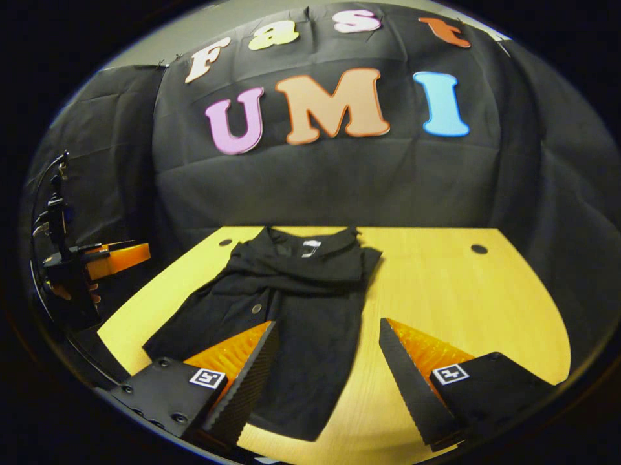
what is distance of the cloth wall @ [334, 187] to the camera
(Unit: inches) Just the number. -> 29.6
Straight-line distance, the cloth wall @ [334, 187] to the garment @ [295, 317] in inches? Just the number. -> 21.5
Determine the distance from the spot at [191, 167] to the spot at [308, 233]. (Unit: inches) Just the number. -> 26.7
